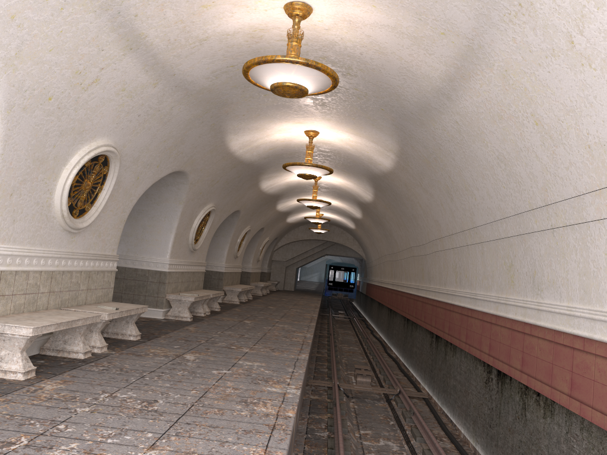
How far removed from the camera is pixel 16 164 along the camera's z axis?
5.21 m

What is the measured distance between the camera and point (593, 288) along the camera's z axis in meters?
4.49

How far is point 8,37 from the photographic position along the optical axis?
13.8 feet

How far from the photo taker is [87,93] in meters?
5.58

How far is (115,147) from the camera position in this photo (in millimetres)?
6723

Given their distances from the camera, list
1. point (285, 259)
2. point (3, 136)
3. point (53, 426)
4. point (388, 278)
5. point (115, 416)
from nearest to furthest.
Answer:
point (53, 426)
point (115, 416)
point (3, 136)
point (388, 278)
point (285, 259)

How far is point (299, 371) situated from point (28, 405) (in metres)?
3.35

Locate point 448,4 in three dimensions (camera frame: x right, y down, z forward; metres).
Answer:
(1.24, -1.91, 4.51)

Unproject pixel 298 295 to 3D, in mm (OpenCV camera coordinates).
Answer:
(-251, 3408, 26169)

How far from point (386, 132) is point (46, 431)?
22.1 feet

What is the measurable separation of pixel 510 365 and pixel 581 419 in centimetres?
160

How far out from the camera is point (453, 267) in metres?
9.47

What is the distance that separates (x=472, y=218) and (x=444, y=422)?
3632 mm

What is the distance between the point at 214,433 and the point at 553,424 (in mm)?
3442

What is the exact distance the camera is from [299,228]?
29.5 meters

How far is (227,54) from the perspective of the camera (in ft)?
21.2

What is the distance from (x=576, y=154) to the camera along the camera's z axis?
4.40m

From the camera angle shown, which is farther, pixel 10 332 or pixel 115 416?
pixel 10 332

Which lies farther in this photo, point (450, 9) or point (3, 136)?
point (3, 136)

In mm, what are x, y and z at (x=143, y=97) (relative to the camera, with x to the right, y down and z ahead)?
(-1972, -1606, 6488)

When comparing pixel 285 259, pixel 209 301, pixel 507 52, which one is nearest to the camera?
pixel 507 52

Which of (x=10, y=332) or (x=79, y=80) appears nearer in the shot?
(x=10, y=332)

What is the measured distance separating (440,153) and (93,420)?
5.75 meters
